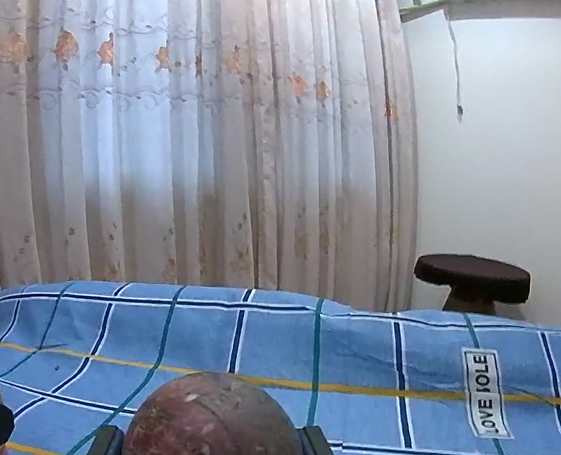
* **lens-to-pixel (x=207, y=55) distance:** 1.43 m.
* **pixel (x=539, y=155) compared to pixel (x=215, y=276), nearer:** Pixel (x=215, y=276).
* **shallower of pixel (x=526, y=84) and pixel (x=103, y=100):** Pixel (x=103, y=100).
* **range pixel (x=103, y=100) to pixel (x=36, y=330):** 0.91 m.
